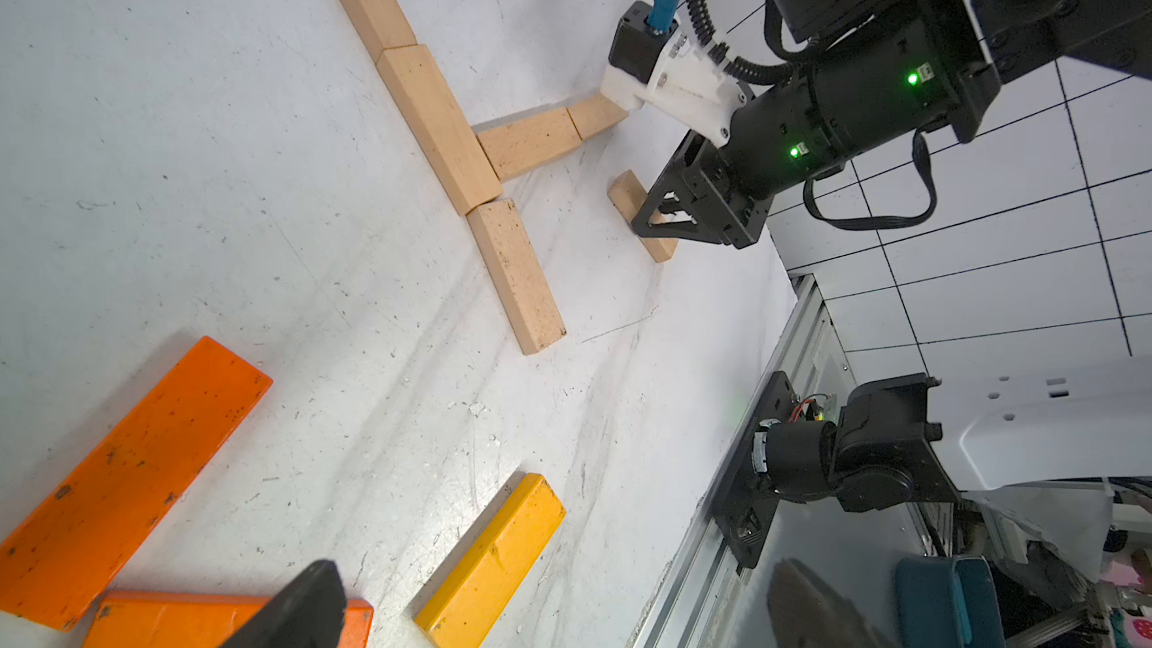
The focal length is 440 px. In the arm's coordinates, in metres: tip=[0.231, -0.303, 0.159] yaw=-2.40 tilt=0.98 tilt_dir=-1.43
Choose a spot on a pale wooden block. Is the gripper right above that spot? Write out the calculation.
Pale wooden block: pixel (495, 223)
Going straight down, the gripper lands at: (347, 522)
Offset right in the image: about 0.061 m
Offset up in the image: about 0.153 m
Image right, in the arm's axes = (cos(yaw), sin(yaw)) = (cos(-2.40), sin(-2.40)) = (-0.737, -0.675)
Image up, in the arm's axes = (-sin(yaw), cos(yaw)) = (0.675, -0.737)
Move = offset right * image right + offset up * image up = 0.061 * (-0.737, -0.675) + 0.153 * (0.675, -0.737) = (0.058, -0.154) m
Target = tip + move = (0.231, -0.303) + (0.058, -0.154) = (0.289, -0.457) m
Length of the move = sqrt(0.058^2 + (-0.154)^2) = 0.165 m
Lined up (within 0.02 m)? 0.165 >= 0.02, so no
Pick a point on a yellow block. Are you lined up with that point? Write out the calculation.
Yellow block: pixel (456, 620)
Going straight down, the gripper lands at: (347, 522)
Offset right in the image: about 0.049 m
Offset up in the image: about -0.042 m
Image right, in the arm's axes = (cos(yaw), sin(yaw)) = (cos(-2.40), sin(-2.40)) = (-0.737, -0.675)
Image up, in the arm's axes = (-sin(yaw), cos(yaw)) = (0.675, -0.737)
Move = offset right * image right + offset up * image up = 0.049 * (-0.737, -0.675) + (-0.042) * (0.675, -0.737) = (-0.064, -0.002) m
Target = tip + move = (0.231, -0.303) + (-0.064, -0.002) = (0.167, -0.305) m
Length of the move = sqrt((-0.064)^2 + (-0.002)^2) = 0.064 m
Lined up (within 0.02 m)? 0.064 >= 0.02, so no
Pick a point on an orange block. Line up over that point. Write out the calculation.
Orange block: pixel (59, 558)
Going straight down, the gripper lands at: (347, 522)
Offset right in the image: about -0.088 m
Offset up in the image: about -0.002 m
Image right, in the arm's axes = (cos(yaw), sin(yaw)) = (cos(-2.40), sin(-2.40)) = (-0.737, -0.675)
Image up, in the arm's axes = (-sin(yaw), cos(yaw)) = (0.675, -0.737)
Move = offset right * image right + offset up * image up = -0.088 * (-0.737, -0.675) + (-0.002) * (0.675, -0.737) = (0.064, 0.061) m
Target = tip + move = (0.231, -0.303) + (0.064, 0.061) = (0.295, -0.242) m
Length of the move = sqrt(0.064^2 + 0.061^2) = 0.088 m
Lined up before the move (within 0.02 m)? 0.088 >= 0.02, so no
